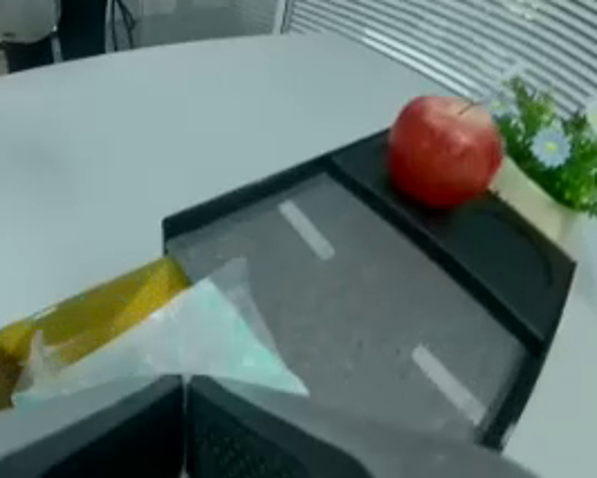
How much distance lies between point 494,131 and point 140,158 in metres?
0.321

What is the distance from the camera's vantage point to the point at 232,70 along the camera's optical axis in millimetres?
533

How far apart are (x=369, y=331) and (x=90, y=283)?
0.196 meters

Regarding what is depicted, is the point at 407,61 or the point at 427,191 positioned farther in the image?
the point at 407,61

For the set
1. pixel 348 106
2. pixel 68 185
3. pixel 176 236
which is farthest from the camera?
pixel 348 106

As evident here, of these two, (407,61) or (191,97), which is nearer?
(191,97)

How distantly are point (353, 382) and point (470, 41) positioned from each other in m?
0.782

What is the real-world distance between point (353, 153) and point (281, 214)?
0.303 ft

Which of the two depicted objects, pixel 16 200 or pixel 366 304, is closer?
pixel 366 304

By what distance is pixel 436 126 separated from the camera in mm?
219

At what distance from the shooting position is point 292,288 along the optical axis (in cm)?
19.9

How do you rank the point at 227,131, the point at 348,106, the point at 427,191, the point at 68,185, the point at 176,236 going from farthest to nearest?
1. the point at 348,106
2. the point at 227,131
3. the point at 68,185
4. the point at 427,191
5. the point at 176,236

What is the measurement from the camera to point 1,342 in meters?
0.140

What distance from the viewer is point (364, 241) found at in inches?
9.41

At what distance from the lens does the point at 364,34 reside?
2.740ft

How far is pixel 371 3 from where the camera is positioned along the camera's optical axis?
777mm

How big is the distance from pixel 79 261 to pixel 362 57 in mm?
766

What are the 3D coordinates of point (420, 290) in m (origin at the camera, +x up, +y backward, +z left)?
(-0.033, -0.224, -0.078)

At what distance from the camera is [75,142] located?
31.7 centimetres

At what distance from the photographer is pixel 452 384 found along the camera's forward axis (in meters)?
0.186

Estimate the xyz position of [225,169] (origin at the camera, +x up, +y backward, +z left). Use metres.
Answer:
(0.075, -0.354, 0.076)

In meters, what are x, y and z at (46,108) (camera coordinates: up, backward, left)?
(0.173, -0.343, 0.325)

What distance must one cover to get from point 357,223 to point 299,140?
0.716 feet
